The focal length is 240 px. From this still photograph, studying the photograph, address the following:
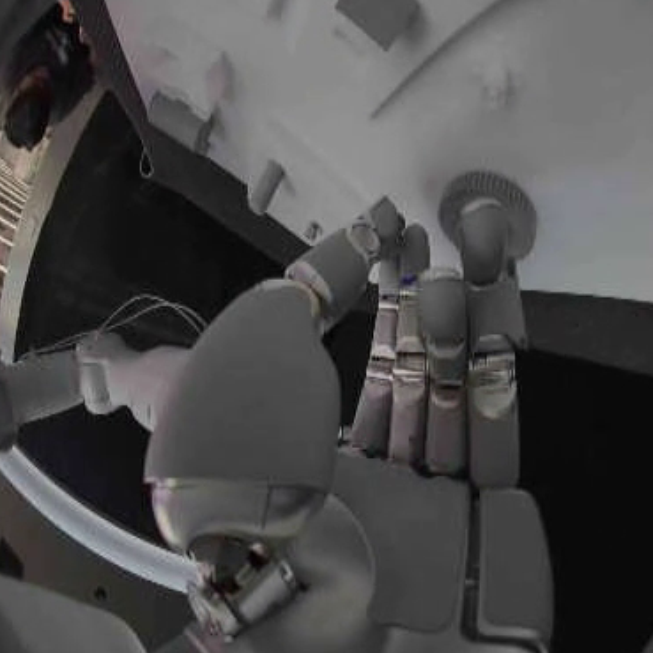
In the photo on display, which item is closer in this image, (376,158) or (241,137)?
(376,158)

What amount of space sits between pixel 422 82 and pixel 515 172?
0.058 metres

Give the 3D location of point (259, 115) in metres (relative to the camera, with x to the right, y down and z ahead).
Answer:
(-0.052, -0.125, 0.149)

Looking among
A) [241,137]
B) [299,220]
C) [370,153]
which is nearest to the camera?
[370,153]

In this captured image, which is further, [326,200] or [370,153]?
[326,200]

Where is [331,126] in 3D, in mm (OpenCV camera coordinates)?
(2, -98, 128)

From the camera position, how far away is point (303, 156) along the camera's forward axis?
0.161 m

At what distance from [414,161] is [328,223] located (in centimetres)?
12.4

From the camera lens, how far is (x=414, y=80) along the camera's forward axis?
0.258 ft

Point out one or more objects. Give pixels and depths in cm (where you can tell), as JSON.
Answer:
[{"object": "grey toothed gear", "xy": [521, 213], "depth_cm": 9.3}, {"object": "board", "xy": [622, 105]}]

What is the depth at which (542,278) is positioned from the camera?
5.10 inches

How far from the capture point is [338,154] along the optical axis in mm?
149

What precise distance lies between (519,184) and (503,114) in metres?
0.036

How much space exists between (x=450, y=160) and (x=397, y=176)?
41 millimetres

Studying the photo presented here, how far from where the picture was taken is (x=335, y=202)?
197mm

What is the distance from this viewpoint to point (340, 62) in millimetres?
84

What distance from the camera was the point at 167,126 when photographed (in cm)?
15.9

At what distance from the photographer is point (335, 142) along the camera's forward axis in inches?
5.49
